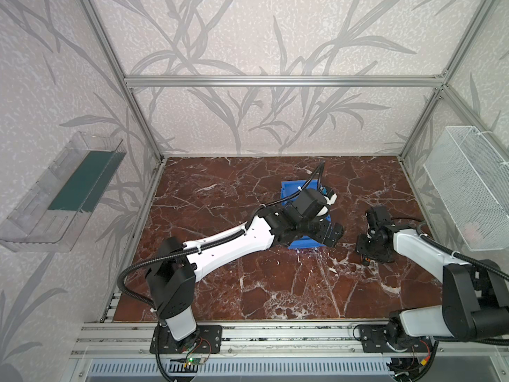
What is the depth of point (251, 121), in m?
1.134
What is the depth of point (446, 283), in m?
0.463
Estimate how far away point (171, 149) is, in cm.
124.6
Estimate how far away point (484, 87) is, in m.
0.819
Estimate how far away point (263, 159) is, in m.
1.230
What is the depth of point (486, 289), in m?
0.472
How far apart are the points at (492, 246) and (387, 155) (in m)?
0.625
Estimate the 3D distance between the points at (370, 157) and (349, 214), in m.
0.362
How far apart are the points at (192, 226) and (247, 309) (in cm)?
37.5
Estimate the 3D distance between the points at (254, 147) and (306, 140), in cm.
25.3
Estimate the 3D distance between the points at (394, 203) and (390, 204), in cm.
1.8
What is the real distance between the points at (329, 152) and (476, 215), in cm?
64.1
